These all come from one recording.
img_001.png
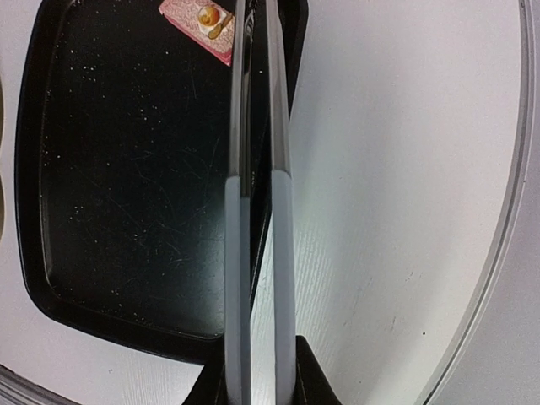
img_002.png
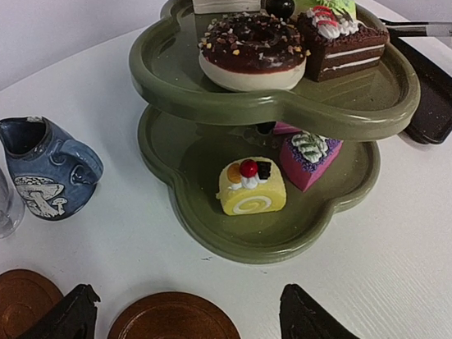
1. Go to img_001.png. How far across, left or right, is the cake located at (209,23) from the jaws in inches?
Approximately 1.3 in left.
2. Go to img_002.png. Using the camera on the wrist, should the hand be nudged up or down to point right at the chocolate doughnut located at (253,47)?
Up, as the camera sees it.
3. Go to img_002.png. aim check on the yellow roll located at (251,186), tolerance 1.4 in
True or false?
False.
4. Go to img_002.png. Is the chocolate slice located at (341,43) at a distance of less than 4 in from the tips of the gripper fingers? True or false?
False.
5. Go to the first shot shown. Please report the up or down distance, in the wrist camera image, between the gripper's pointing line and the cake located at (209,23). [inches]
Nudge it 4.7 in up.
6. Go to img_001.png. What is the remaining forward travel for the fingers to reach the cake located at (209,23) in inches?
5.3 in from the fingertips.
